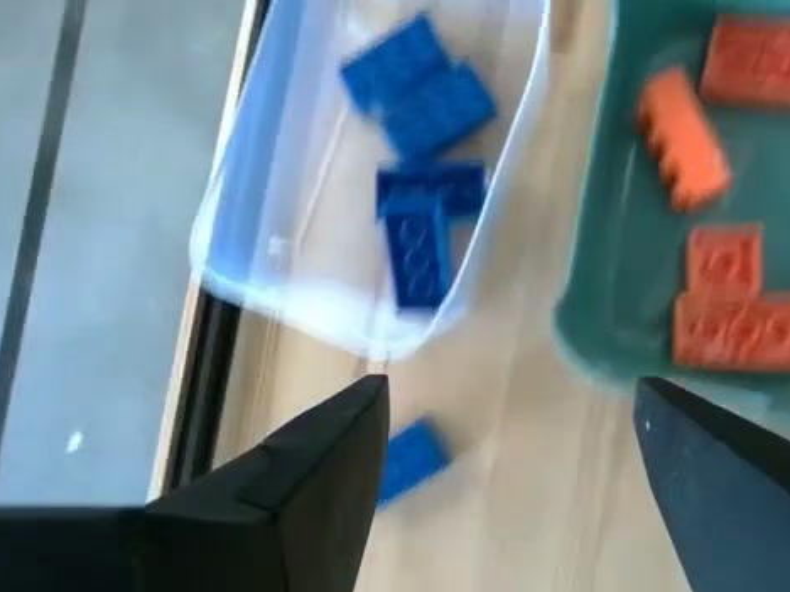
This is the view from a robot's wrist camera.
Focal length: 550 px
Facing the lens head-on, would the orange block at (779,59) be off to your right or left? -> left
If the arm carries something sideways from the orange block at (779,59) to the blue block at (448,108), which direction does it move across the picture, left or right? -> left
